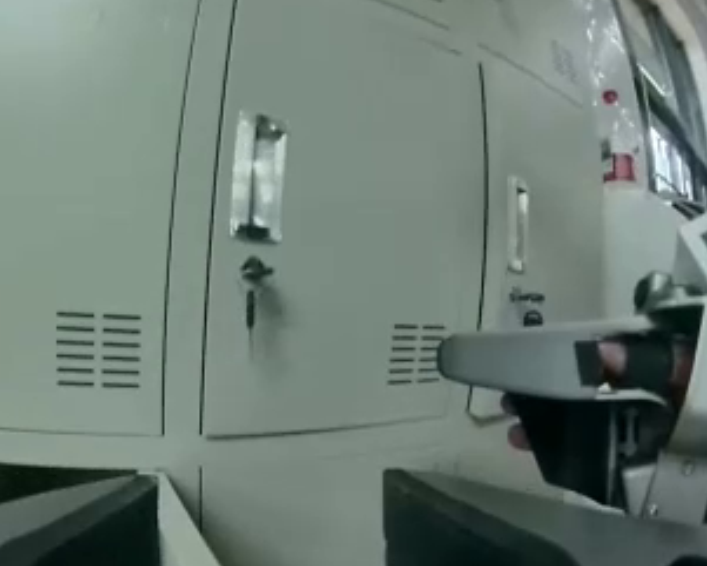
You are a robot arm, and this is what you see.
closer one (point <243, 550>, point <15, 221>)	point <15, 221>
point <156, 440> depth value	23.8 cm
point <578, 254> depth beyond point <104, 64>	27.7 cm
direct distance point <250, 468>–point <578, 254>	51.3 cm
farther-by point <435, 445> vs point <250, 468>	9.6 cm
